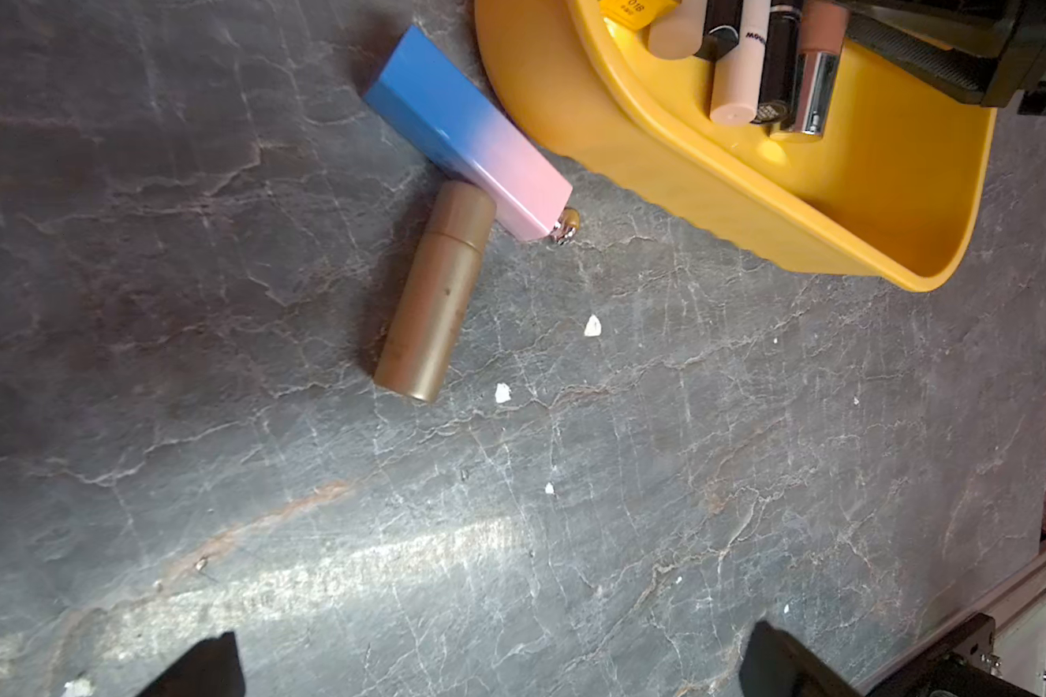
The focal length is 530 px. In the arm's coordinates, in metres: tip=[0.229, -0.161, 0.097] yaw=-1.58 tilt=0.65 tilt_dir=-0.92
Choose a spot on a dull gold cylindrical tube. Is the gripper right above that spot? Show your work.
Dull gold cylindrical tube: pixel (436, 291)
Where the gripper would land: (349, 505)
Error right in the picture ≈ 0.023 m
Error up in the picture ≈ 0.064 m
Picture right, in the arm's axes = (cos(yaw), sin(yaw)) = (cos(-1.58), sin(-1.58)) = (-0.009, -1.000)
Picture up, in the arm's axes = (-sin(yaw), cos(yaw)) = (1.000, -0.009)
Move = error right × picture right + error up × picture up = 0.023 × (-0.009, -1.000) + 0.064 × (1.000, -0.009) = (0.064, -0.024) m
Goal = tip + move = (0.229, -0.161) + (0.064, -0.024) = (0.293, -0.185) m
Length of the move = √(0.064² + (-0.024)²) = 0.068 m
Lined up (within 0.02 m)? 0.068 ≥ 0.02, so no
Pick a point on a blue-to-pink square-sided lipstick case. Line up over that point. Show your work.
Blue-to-pink square-sided lipstick case: pixel (468, 132)
Where the gripper would land: (349, 505)
Error right in the picture ≈ 0.033 m
Error up in the picture ≈ 0.108 m
Picture right, in the arm's axes = (cos(yaw), sin(yaw)) = (cos(-1.58), sin(-1.58)) = (-0.009, -1.000)
Picture up, in the arm's axes = (-sin(yaw), cos(yaw)) = (1.000, -0.009)
Move = error right × picture right + error up × picture up = 0.033 × (-0.009, -1.000) + 0.108 × (1.000, -0.009) = (0.108, -0.034) m
Goal = tip + move = (0.229, -0.161) + (0.108, -0.034) = (0.337, -0.195) m
Length of the move = √(0.108² + (-0.034)²) = 0.113 m
Lined up before moving (within 0.02 m)? 0.113 ≥ 0.02, so no
